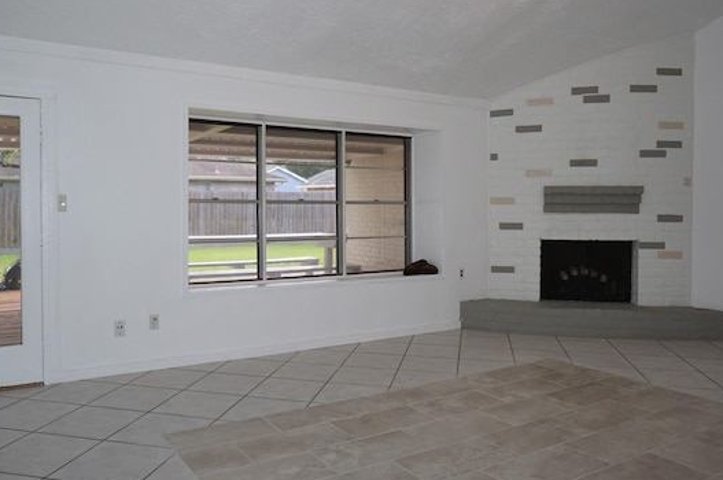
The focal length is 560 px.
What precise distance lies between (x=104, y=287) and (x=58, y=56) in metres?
1.67

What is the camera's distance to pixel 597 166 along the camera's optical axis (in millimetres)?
5935

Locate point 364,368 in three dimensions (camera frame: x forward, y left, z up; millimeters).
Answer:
(4459, -18, -1006)

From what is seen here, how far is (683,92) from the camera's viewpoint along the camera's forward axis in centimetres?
585

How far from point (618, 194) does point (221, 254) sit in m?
4.02

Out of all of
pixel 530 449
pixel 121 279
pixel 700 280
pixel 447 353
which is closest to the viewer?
pixel 530 449

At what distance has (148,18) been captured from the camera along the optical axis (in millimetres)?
3697

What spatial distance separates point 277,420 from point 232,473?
0.69 m

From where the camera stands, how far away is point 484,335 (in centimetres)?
569

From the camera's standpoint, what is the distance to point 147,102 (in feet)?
13.7

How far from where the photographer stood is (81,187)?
3936 millimetres

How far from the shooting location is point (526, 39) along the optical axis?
5031mm

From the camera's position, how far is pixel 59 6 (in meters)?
3.40

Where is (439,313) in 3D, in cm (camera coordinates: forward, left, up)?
(586, -80, -75)

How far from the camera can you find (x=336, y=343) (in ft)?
17.0

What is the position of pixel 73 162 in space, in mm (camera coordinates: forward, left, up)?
(3900, 2058, 554)

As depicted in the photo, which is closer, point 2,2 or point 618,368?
point 2,2

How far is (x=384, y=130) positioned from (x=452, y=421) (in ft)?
10.9

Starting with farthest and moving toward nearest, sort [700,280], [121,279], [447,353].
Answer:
[700,280]
[447,353]
[121,279]

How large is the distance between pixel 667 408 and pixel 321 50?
3.52 metres

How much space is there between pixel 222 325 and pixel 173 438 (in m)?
1.61

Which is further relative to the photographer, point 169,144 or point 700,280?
point 700,280
